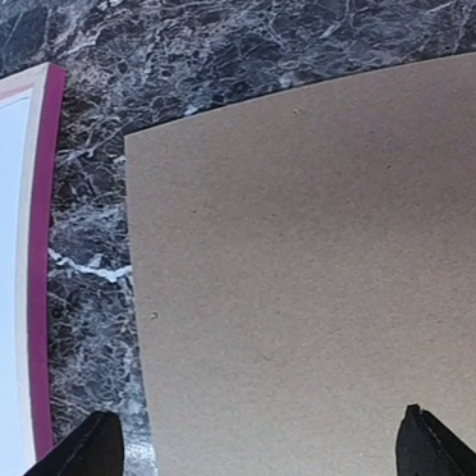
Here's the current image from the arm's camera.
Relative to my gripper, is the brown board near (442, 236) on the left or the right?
The answer is right.
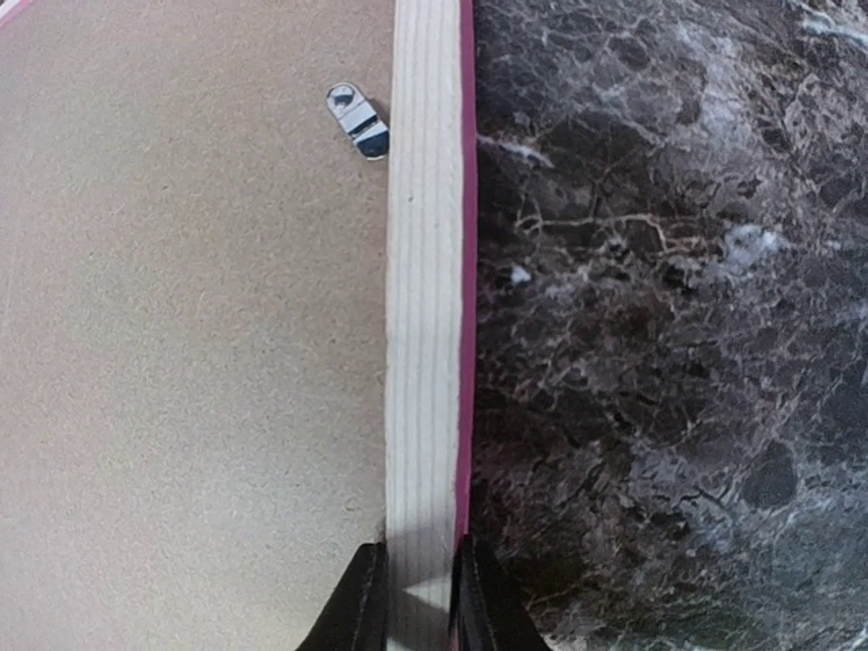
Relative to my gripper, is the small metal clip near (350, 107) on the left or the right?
The answer is left.
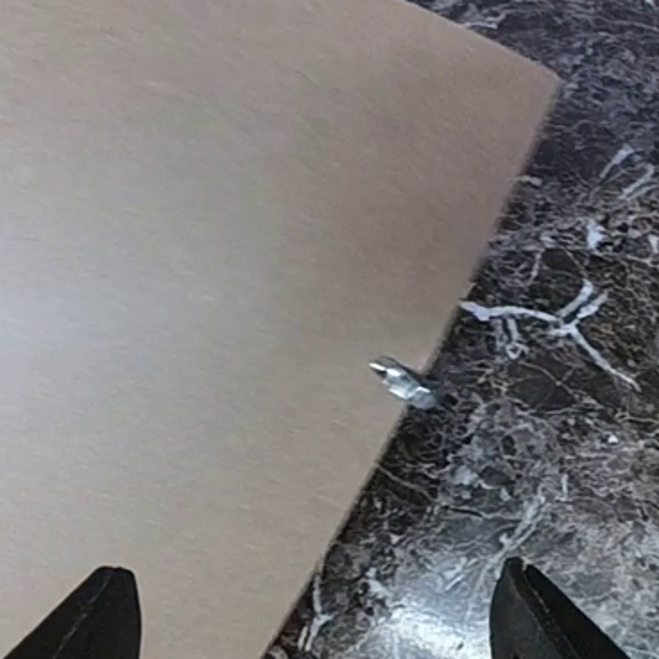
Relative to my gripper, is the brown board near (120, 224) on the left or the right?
The answer is left.
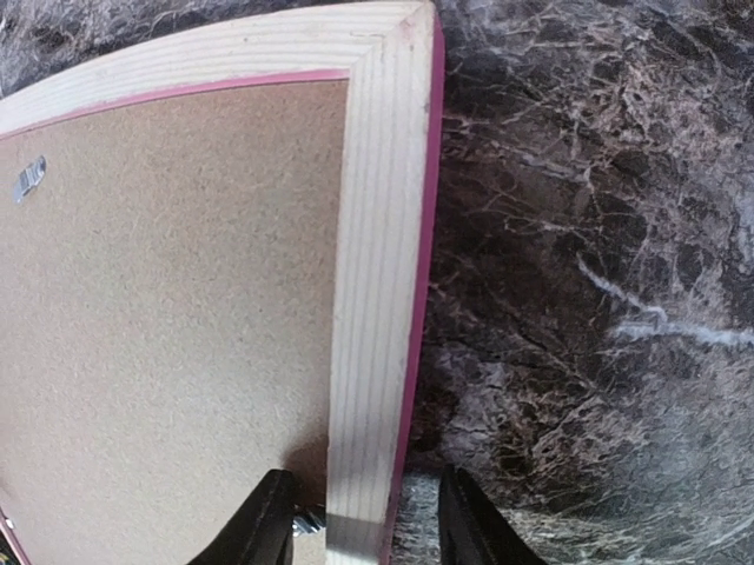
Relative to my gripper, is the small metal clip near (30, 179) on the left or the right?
The answer is left.
